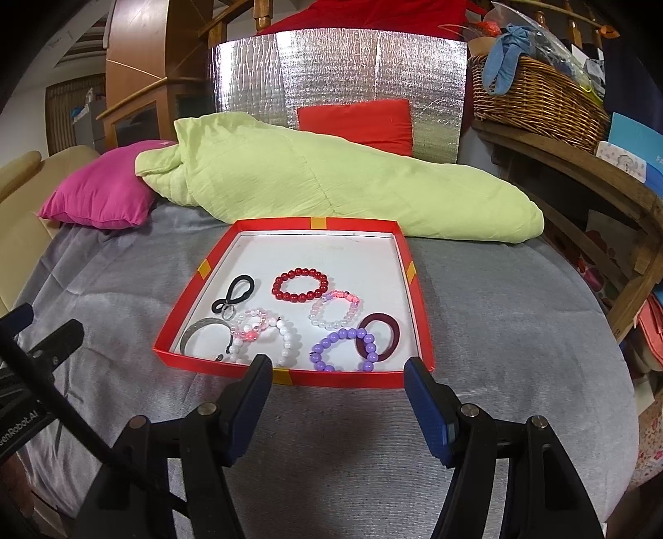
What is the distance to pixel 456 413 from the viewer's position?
0.237ft

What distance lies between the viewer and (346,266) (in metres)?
0.336

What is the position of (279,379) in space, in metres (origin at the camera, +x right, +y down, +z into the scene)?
(-0.049, 0.074, 0.206)

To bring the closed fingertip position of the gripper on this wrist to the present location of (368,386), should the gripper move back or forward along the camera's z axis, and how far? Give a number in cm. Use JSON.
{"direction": "forward", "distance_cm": 7.7}

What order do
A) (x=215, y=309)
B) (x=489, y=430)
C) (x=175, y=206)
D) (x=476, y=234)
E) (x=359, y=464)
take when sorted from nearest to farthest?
(x=489, y=430)
(x=359, y=464)
(x=215, y=309)
(x=476, y=234)
(x=175, y=206)

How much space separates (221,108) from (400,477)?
3.980 feet

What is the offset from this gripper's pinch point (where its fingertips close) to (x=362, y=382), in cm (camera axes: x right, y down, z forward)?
(2.1, 3.7, 7.3)

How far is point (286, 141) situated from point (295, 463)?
47.2cm

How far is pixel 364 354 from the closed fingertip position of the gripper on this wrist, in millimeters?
105

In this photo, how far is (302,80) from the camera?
70.4 cm

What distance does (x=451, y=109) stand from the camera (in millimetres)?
692

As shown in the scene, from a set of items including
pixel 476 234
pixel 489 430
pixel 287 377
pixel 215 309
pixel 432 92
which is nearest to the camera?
pixel 489 430

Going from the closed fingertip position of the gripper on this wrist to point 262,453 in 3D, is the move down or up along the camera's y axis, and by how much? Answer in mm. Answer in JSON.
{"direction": "down", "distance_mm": 89}

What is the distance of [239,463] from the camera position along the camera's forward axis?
15.7cm

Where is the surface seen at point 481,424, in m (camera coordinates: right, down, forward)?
(0.047, 0.042, 0.064)

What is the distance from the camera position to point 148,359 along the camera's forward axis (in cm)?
22.4

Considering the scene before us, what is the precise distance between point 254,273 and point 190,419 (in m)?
0.281

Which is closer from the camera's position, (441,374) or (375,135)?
(441,374)

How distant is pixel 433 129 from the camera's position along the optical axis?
0.763 meters

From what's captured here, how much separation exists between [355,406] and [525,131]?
0.751m

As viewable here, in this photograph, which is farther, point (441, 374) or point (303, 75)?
point (303, 75)

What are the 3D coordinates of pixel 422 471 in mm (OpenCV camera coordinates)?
(66, 136, 152)

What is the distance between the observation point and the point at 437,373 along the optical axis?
218 mm

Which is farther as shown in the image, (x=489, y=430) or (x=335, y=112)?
(x=335, y=112)

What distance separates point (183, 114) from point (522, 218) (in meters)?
1.141

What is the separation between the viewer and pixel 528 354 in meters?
0.226

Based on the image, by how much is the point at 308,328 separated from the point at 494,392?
0.199 m
